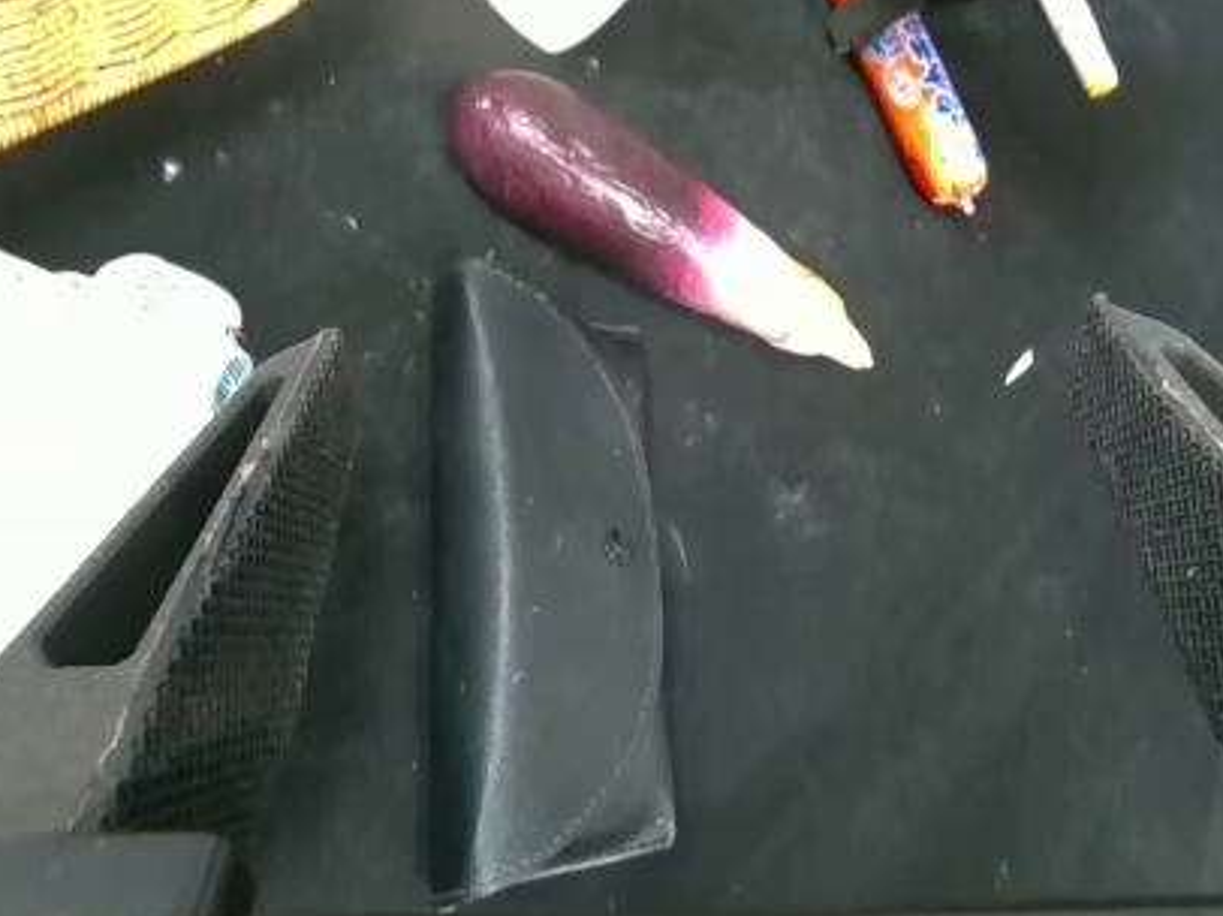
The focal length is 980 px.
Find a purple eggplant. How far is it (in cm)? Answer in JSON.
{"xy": [570, 173], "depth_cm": 31.8}
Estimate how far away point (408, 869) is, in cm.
25.6
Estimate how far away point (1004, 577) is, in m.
0.354
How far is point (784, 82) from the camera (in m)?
0.406
